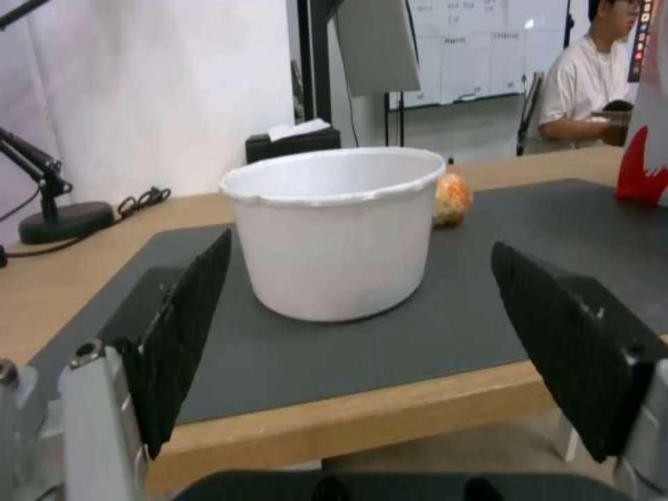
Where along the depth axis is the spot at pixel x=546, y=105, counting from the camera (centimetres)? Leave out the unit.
190.2
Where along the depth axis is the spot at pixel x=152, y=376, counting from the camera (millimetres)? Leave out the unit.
80
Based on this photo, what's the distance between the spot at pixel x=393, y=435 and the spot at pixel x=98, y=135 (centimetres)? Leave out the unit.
81.4
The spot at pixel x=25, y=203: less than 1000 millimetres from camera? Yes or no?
Yes.
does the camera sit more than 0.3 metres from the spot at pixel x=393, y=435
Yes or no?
No.
